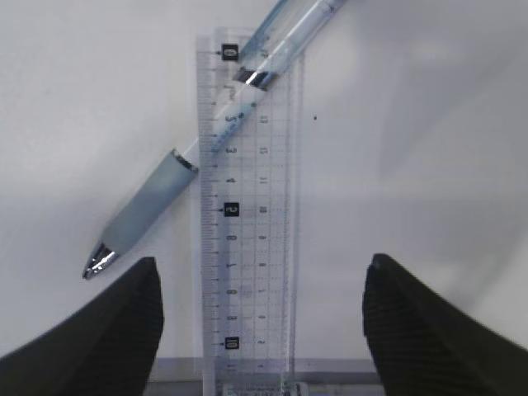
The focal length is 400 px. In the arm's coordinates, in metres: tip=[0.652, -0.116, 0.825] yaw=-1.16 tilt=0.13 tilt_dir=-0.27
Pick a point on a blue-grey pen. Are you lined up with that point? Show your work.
Blue-grey pen: pixel (153, 201)
Spot straight below the gripper: (255, 234)
Offset right in the image ≈ -0.033 m
Offset up in the image ≈ 0.013 m
Image right, in the arm's axes = (cos(yaw), sin(yaw)) = (cos(-1.16), sin(-1.16)) = (0.399, -0.917)
Image up, in the arm's axes = (-sin(yaw), cos(yaw)) = (0.917, 0.399)
Move = offset right × image right + offset up × image up = -0.033 × (0.399, -0.917) + 0.013 × (0.917, 0.399) = (-0.001, 0.035) m
New position = tip + move = (0.652, -0.116) + (-0.001, 0.035) = (0.651, -0.081) m
Length of the move = √((-0.001)² + 0.035²) = 0.035 m
Lined up (within 0.02 m)? 0.035 ≥ 0.02, so no
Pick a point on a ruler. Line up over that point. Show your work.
Ruler: pixel (247, 214)
Spot straight below the gripper: (255, 234)
Offset right in the image ≈ -0.002 m
Offset up in the image ≈ 0.007 m
Image right, in the arm's axes = (cos(yaw), sin(yaw)) = (cos(-1.16), sin(-1.16)) = (0.399, -0.917)
Image up, in the arm's axes = (-sin(yaw), cos(yaw)) = (0.917, 0.399)
Move = offset right × image right + offset up × image up = -0.002 × (0.399, -0.917) + 0.007 × (0.917, 0.399) = (0.006, 0.005) m
New position = tip + move = (0.652, -0.116) + (0.006, 0.005) = (0.658, -0.111) m
Length of the move = √(0.006² + 0.005²) = 0.008 m
Lined up to begin with (within 0.02 m)? 0.008 < 0.02, so yes
